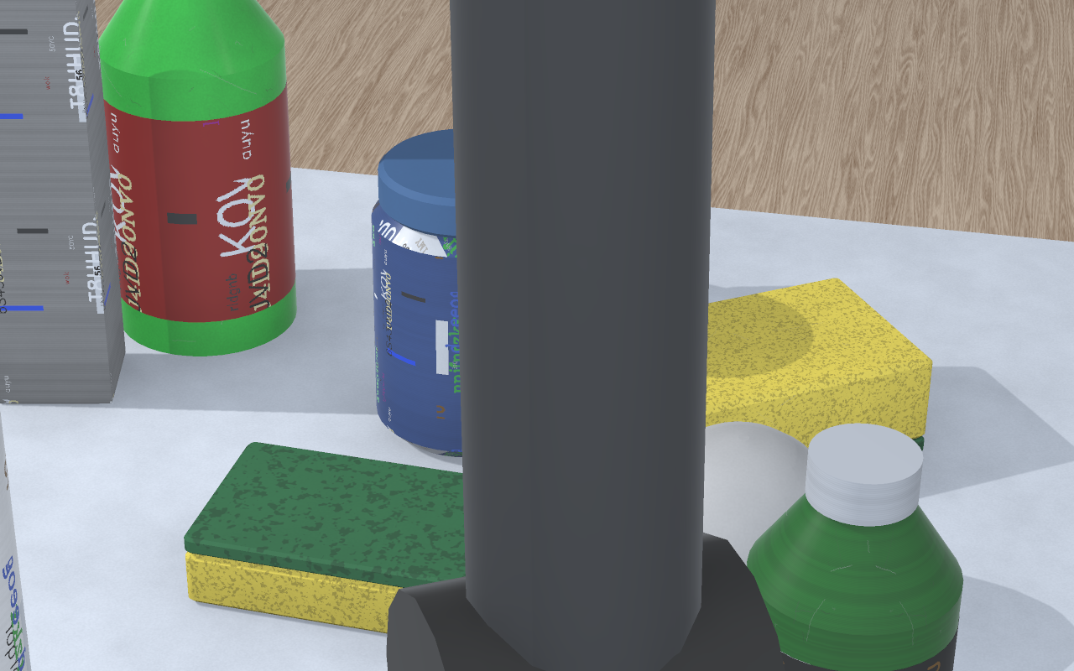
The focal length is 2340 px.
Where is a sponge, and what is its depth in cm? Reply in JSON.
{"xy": [324, 535], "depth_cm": 74.9}
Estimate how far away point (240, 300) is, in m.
0.893
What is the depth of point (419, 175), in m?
0.802
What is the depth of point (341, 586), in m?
0.740
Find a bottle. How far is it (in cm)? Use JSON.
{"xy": [860, 562], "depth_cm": 60.8}
